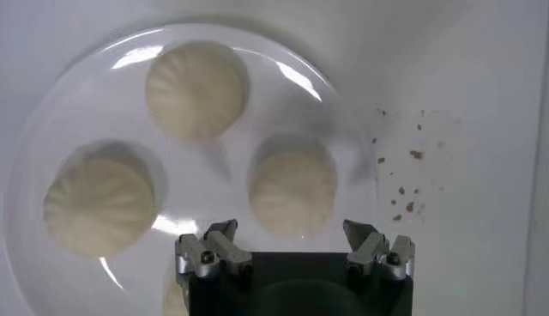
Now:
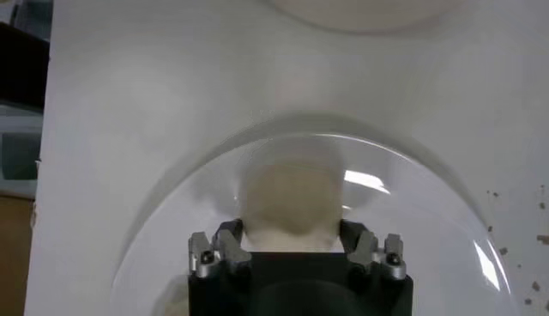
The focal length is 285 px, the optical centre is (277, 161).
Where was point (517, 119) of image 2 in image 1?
[413, 51]
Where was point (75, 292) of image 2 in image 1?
out of view
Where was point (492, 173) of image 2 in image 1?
[384, 95]
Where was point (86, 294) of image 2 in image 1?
out of view
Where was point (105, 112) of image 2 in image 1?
out of view
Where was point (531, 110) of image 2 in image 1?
[426, 44]
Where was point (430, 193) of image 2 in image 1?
[322, 98]
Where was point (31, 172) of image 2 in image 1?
out of view
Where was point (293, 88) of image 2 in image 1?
out of view
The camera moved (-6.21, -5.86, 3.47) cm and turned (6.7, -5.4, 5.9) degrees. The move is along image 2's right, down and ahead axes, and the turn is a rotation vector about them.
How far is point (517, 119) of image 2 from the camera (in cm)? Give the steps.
In image 1: (413, 51)
Lens distortion: small
Without the rotation = (413, 51) rotated by (-6.7, 5.4, -5.9) degrees = (430, 69)
Disparity in x = 430 − 517 = -87 px
Pixels from centre = 430 − 277 = 153 px
Depth = (focal length × move right − pixels from centre × move ahead) ÷ disparity = (285 × (-6.21) − 153 × 3.47) ÷ (-87) = (-1769.85 − 530.91) ÷ (-87) = -2300.76 ÷ (-87) = 26.4 cm
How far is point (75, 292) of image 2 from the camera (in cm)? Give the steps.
In image 1: out of view, so can't triangulate
Estimated depth ≈ 23.2 cm
